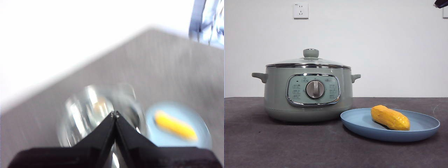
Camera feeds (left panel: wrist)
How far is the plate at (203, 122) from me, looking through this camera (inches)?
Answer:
It's roughly 21.6 in from the lens.
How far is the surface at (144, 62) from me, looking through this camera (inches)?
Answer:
It's roughly 34.8 in from the lens.
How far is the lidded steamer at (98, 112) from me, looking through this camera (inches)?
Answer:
It's roughly 16.3 in from the lens.
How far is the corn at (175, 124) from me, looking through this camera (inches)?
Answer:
It's roughly 21.3 in from the lens.
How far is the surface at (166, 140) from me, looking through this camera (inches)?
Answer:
It's roughly 20.4 in from the lens.
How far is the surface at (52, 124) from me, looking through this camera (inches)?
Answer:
It's roughly 24.9 in from the lens.
